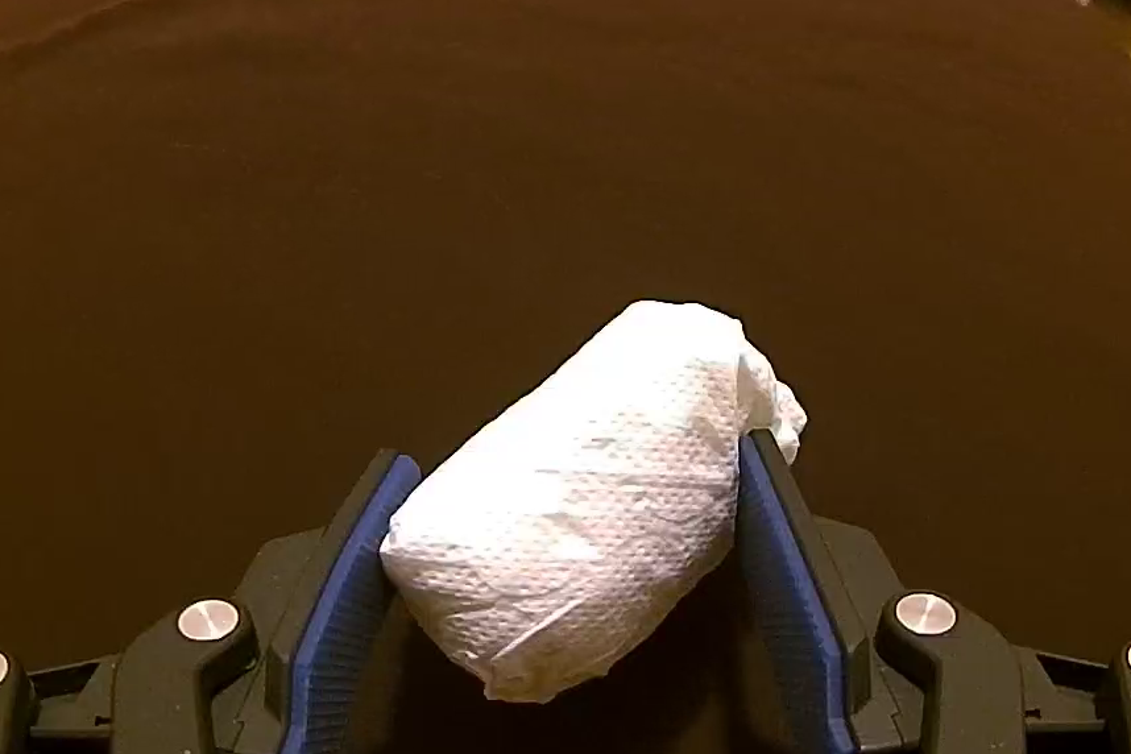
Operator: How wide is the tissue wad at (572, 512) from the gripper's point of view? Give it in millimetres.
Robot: 35mm, roughly.
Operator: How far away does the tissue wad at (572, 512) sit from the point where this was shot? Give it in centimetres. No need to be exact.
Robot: 10cm or so.
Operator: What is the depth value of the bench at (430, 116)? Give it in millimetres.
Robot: Roughly 227mm from the viewpoint.
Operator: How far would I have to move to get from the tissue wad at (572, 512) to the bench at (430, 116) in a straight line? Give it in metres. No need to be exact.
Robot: The distance is about 0.15m.
